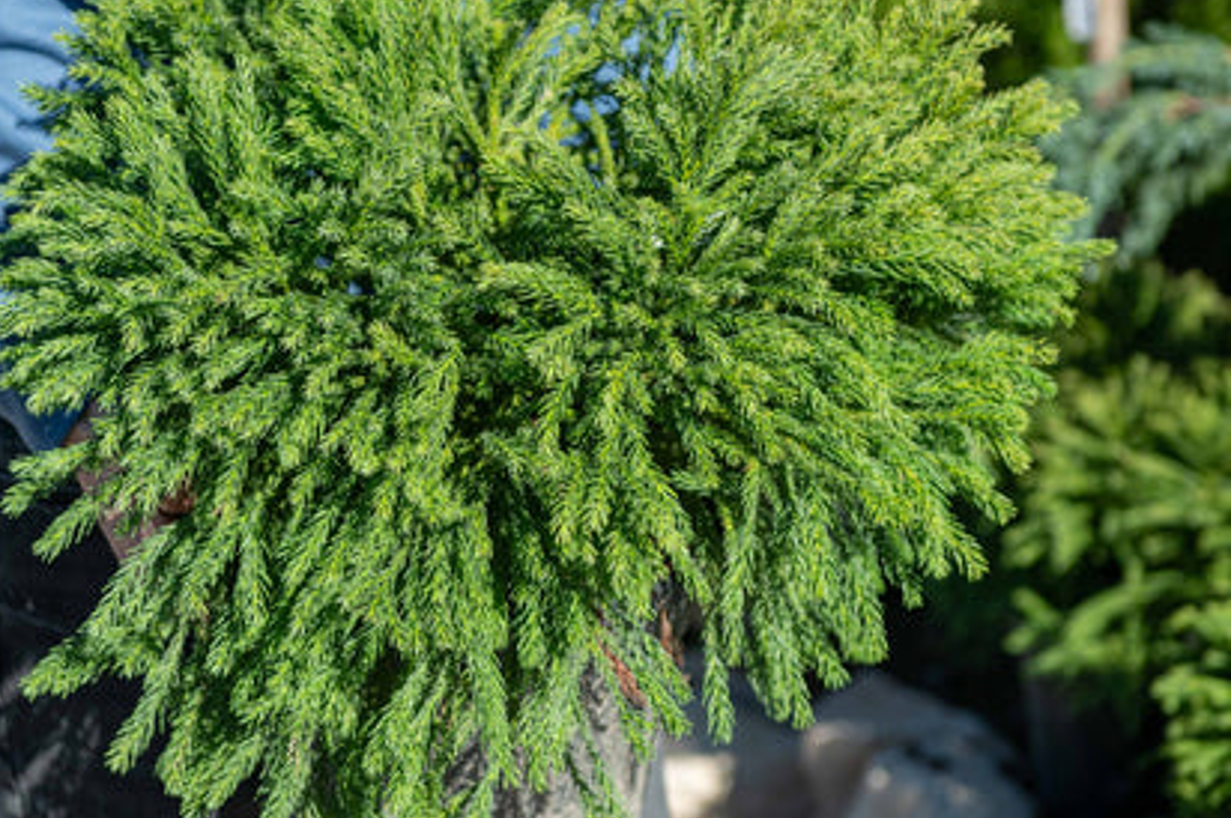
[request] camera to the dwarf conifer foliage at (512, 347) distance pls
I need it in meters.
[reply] 1.20 m
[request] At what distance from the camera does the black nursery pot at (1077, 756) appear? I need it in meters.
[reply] 2.15 m
